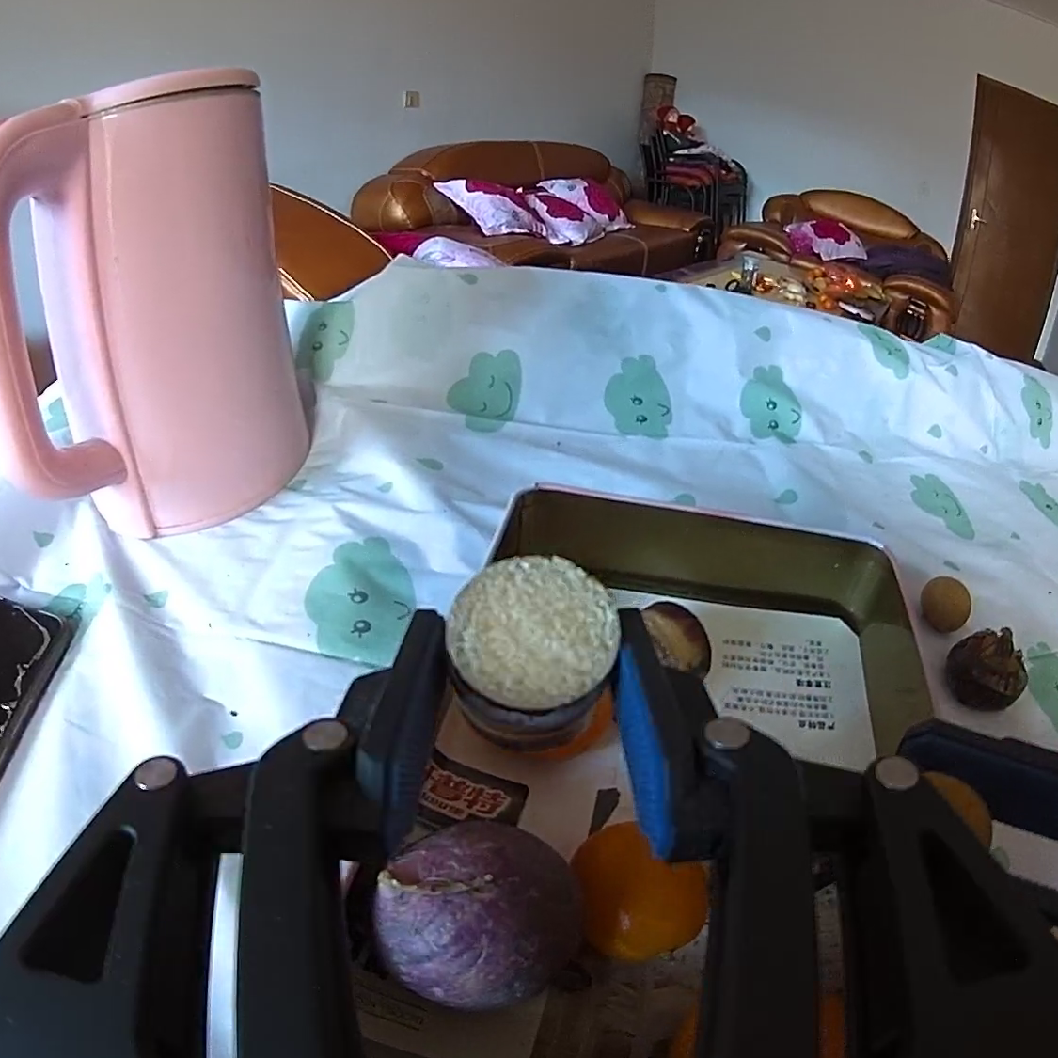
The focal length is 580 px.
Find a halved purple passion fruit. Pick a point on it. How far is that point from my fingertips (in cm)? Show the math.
Where the fingertips would meet: at (526, 630), depth ≈ 13.1 cm
Halved purple passion fruit: at (531, 632), depth ≈ 10.5 cm
Forward = object depth − fingertip depth = 10.5 − 13.1 = -2.6 cm
Right of the fingertips ≈ 0.1 cm
Down from the fingertips ≈ -0.6 cm
Distance = √(forward² + right² + down²) = √((-2.6)² + 0.1² + (-0.6)²) = 2.7 cm
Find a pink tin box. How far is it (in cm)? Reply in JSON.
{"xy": [887, 590], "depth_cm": 18.4}
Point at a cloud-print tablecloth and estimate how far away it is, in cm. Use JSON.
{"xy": [638, 402], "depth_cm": 36.1}
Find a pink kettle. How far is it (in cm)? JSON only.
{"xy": [167, 307], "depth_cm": 20.3}
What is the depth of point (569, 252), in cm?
236.0
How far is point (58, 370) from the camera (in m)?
0.20
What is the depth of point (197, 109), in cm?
17.1
